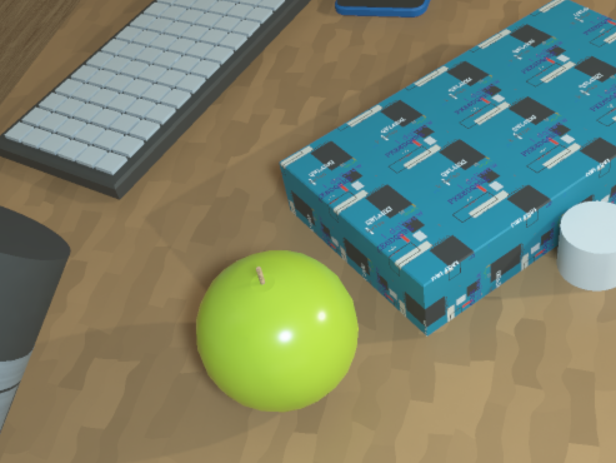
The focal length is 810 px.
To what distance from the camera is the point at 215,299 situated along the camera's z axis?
0.390 meters

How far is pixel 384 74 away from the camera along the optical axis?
60.7cm

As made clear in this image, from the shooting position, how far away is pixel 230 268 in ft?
1.321

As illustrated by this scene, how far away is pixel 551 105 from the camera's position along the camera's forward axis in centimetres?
48.8

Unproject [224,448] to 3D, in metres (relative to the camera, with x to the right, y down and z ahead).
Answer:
(-0.043, 0.111, 0.412)

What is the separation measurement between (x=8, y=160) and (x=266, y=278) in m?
0.314

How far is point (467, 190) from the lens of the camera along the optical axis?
451 mm

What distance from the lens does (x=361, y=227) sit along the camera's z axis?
44.4cm

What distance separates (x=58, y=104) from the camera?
61.9 centimetres

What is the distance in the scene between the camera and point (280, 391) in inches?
14.92

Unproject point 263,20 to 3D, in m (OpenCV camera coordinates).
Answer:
(-0.037, -0.169, 0.656)

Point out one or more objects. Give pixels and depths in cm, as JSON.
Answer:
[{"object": "keyboard", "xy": [178, 55], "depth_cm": 63.8}, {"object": "box", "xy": [501, 154], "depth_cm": 46.6}, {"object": "cylinder", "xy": [596, 245], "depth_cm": 42.8}]
